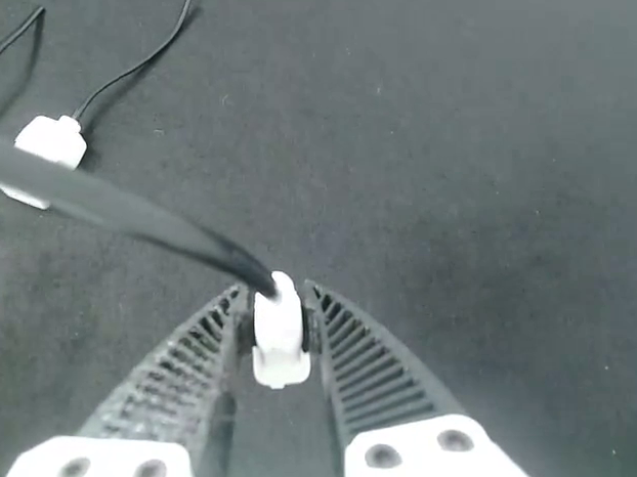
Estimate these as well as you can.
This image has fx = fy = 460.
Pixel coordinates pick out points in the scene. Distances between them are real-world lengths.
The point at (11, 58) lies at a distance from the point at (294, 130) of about 20 centimetres.
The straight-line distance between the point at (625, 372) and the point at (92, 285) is 28 centimetres.
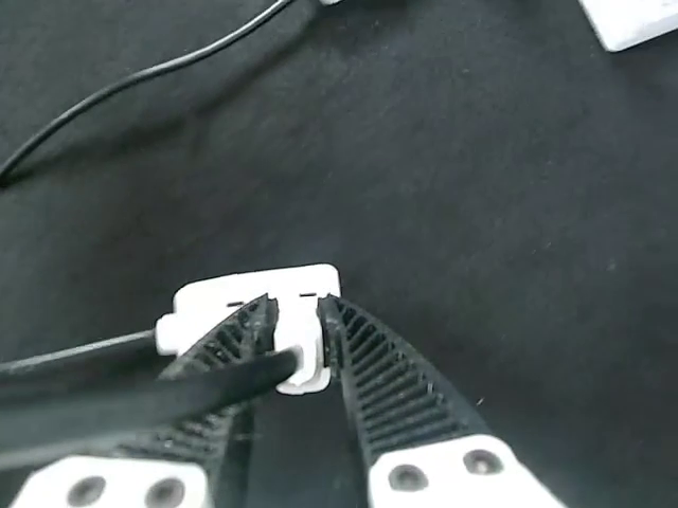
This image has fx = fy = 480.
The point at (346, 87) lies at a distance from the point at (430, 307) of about 8 centimetres.
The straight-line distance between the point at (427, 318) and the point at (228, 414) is 9 centimetres.
